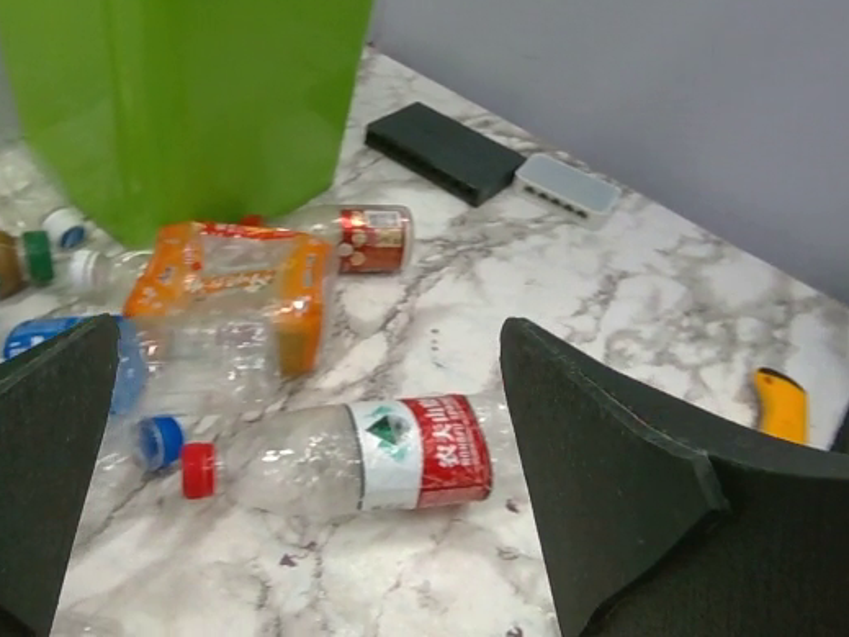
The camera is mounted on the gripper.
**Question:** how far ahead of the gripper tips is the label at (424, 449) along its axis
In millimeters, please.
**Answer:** 74

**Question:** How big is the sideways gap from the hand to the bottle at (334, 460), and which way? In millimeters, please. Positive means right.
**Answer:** 5

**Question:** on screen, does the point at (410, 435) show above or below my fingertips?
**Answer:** below

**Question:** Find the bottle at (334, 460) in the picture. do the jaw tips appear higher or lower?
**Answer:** higher

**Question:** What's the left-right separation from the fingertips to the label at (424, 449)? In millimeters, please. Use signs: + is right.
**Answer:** 59

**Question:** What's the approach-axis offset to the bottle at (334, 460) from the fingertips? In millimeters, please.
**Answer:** 63

